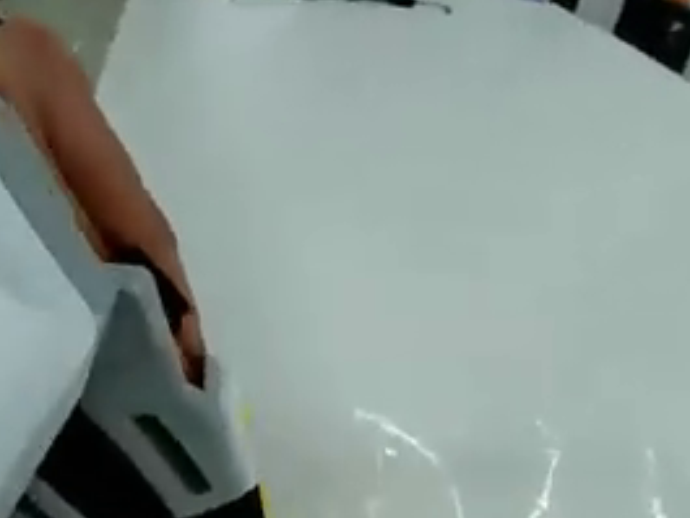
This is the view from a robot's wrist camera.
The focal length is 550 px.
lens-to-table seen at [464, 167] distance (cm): 45.1
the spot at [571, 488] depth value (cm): 22.5
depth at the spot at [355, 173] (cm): 41.5
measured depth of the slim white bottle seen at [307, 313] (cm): Not in this picture
